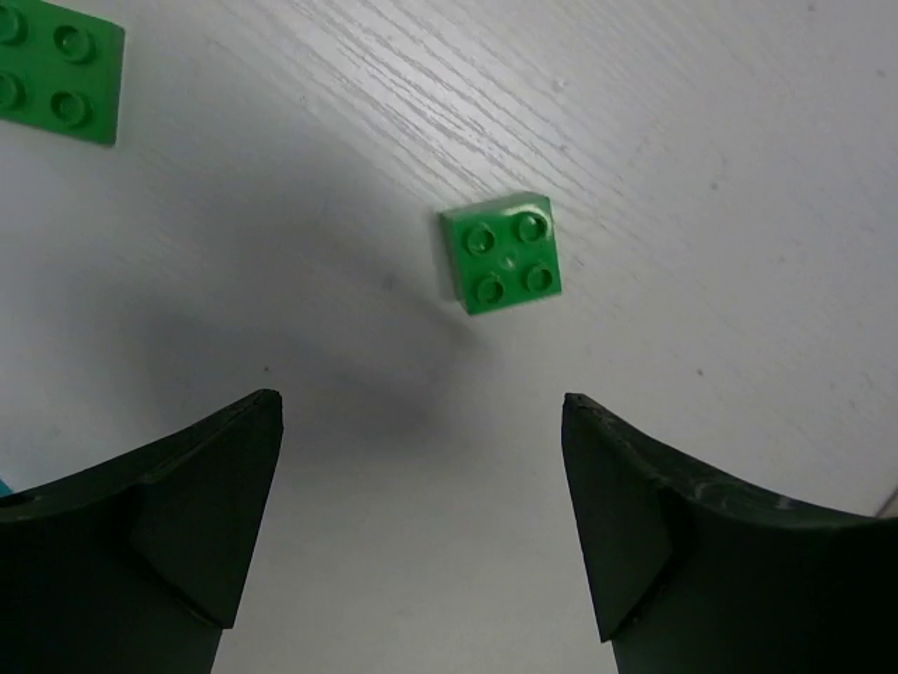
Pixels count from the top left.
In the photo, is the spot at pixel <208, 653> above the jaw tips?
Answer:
no
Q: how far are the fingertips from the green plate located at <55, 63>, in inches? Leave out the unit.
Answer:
5.3
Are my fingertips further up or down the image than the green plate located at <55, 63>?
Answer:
down
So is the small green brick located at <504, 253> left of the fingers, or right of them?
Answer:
right
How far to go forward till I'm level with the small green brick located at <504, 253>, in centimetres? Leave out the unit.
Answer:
4.8
